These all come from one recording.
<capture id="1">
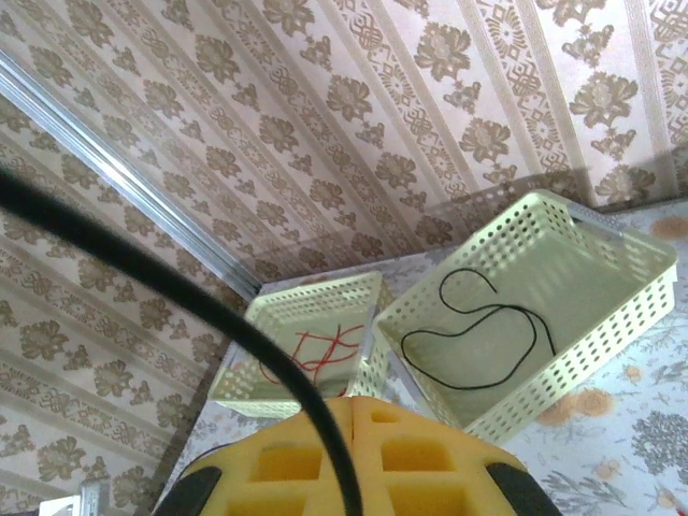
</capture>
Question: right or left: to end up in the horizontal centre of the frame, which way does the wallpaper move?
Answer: Right

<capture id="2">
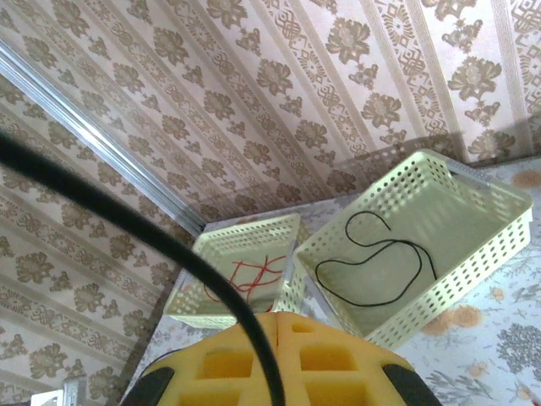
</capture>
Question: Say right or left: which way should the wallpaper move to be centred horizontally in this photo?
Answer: Right

